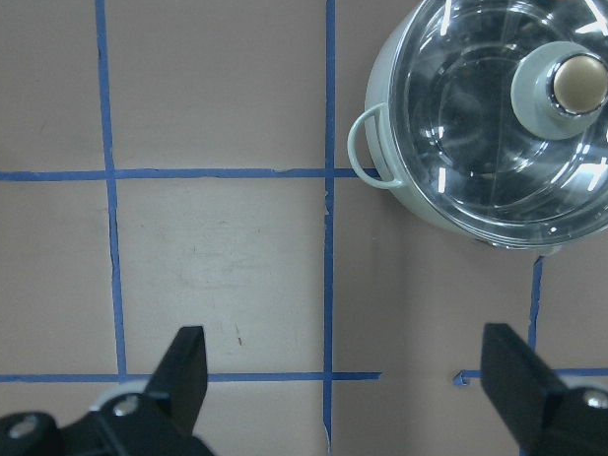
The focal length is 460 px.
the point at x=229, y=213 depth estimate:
50.8cm
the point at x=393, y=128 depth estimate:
36.4cm
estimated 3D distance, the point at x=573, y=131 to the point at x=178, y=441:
34.4cm
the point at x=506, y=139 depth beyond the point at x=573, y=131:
11.2cm
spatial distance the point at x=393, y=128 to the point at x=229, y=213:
21.9cm
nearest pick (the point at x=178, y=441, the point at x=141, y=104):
the point at x=178, y=441
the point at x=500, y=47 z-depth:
41.4cm
